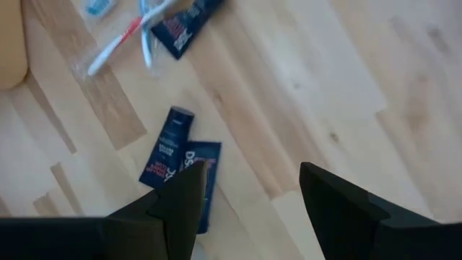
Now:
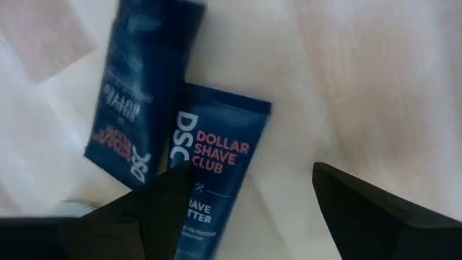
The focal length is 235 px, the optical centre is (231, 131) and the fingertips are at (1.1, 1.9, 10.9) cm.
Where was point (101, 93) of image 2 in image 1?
[156, 147]
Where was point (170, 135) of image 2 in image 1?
[182, 162]
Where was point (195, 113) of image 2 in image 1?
[193, 151]
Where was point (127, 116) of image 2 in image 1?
[167, 154]
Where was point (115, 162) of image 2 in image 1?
[155, 180]
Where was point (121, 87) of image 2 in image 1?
[166, 144]
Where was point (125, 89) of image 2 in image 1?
[168, 144]
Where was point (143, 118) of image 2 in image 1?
[174, 154]
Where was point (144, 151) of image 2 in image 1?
[173, 168]
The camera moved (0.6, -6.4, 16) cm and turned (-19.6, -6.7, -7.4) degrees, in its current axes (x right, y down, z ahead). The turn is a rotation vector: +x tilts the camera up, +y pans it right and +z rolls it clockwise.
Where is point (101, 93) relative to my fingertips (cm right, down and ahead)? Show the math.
Same point in image 1: (156, 147)
Lens distortion: small
With the camera's turn undone = (156, 147) rotated by (19.6, 6.7, 7.4) degrees = (187, 57)
Shift in x = 187 - 101 = 86 px
Pixels from centre = 187 - 231 = -44 px
Depth = (focal length × move right - pixels from centre × move ahead) / shift = (235 × 0.6 - (-44) × 16) / 86 = (141 - (-704)) / 86 = 845 / 86 = 9.8 cm
Right of the camera = (x - centre x) × depth / focal length = (101 - 231) × 9.8 / 235 = -5.4 cm
Down from the camera = (y - centre y) × depth / focal length = (93 - 131) × 9.8 / 235 = -1.6 cm
Offset = (right, down, depth) - fingertips = (-5.4, -1.6, 9.8) - (1.1, 1.9, 10.9) = (-6.5, -3.5, -1.1) cm
If I closed now, would that point be between the fingertips? no
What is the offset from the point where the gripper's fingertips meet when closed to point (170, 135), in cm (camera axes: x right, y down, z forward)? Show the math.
Same point in image 1: (182, 162)
Lens distortion: small
With the camera's turn undone = (182, 162) rotated by (19.6, 6.7, 7.4) degrees = (211, 76)
Shift in y = 76 - 135 = -59 px
Pixels from centre = 76 - 131 = -55 px
Depth = (focal length × move down - pixels from centre × move ahead) / shift = (235 × (-6.4) - (-55) × 16) / (-59) = (-1504 - (-880)) / (-59) = -624 / (-59) = 10.6 cm
Right of the camera = (x - centre x) × depth / focal length = (170 - 231) × 10.6 / 235 = -2.8 cm
Down from the camera = (y - centre y) × depth / focal length = (135 - 131) × 10.6 / 235 = 0.2 cm
Offset = (right, down, depth) - fingertips = (-2.8, 0.2, 10.6) - (1.1, 1.9, 10.9) = (-3.9, -1.7, -0.3) cm
If I closed now, would that point be between the fingertips? maybe
